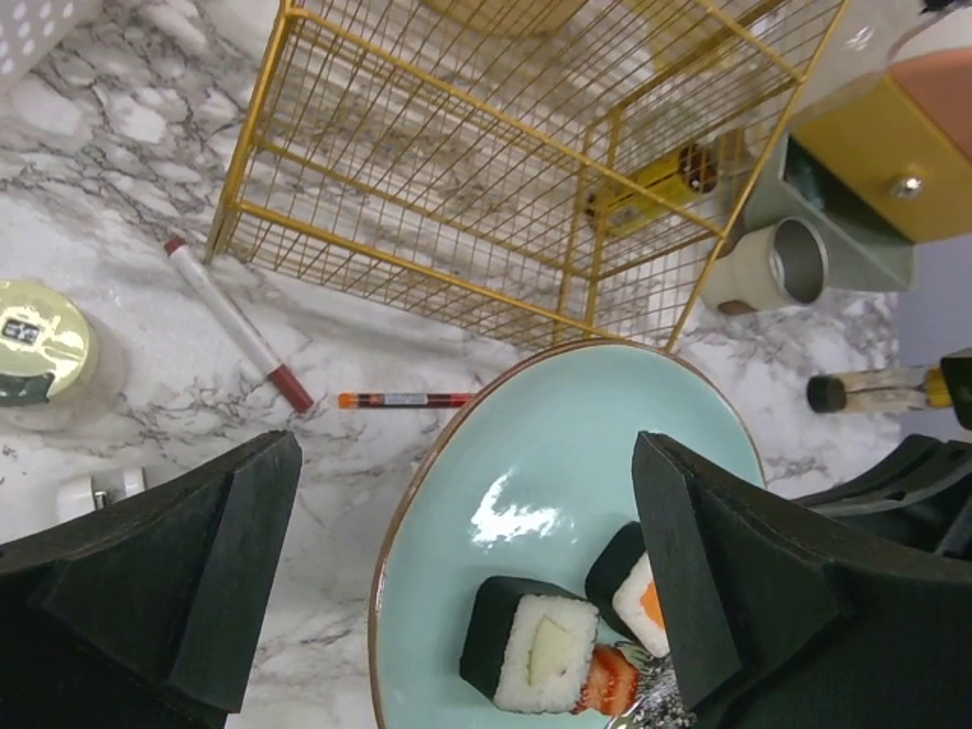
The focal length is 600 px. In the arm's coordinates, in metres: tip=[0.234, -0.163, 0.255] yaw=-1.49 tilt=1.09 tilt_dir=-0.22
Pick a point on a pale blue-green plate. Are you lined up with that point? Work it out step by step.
Pale blue-green plate: at (521, 492)
Spot straight below the gripper: (278, 450)
Error right in the image: about 0.057 m
Error up in the image: about -0.017 m
Image right, in the arm's axes = (cos(yaw), sin(yaw)) = (cos(-1.49), sin(-1.49)) = (0.081, -0.997)
Image up, in the arm's axes = (-sin(yaw), cos(yaw)) = (0.997, 0.081)
Move = error right * image right + error up * image up = 0.057 * (0.081, -0.997) + (-0.017) * (0.997, 0.081) = (-0.012, -0.058) m
New position = tip + move = (0.234, -0.163) + (-0.012, -0.058) = (0.222, -0.221) m
Distance to move = sqrt((-0.012)^2 + (-0.058)^2) = 0.059 m
Lined up (within 0.02 m)? 0.059 >= 0.02, so no
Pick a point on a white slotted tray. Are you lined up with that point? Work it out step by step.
White slotted tray: at (35, 26)
Spot straight below the gripper: (278, 450)
Error right in the image: about -0.134 m
Error up in the image: about 0.212 m
Image right, in the arm's axes = (cos(yaw), sin(yaw)) = (cos(-1.49), sin(-1.49)) = (0.081, -0.997)
Image up, in the arm's axes = (-sin(yaw), cos(yaw)) = (0.997, 0.081)
Move = error right * image right + error up * image up = -0.134 * (0.081, -0.997) + 0.212 * (0.997, 0.081) = (0.201, 0.151) m
New position = tip + move = (0.234, -0.163) + (0.201, 0.151) = (0.435, -0.012) m
Distance to move = sqrt(0.201^2 + 0.151^2) = 0.251 m
Lined up (within 0.02 m)? 0.251 >= 0.02, so no
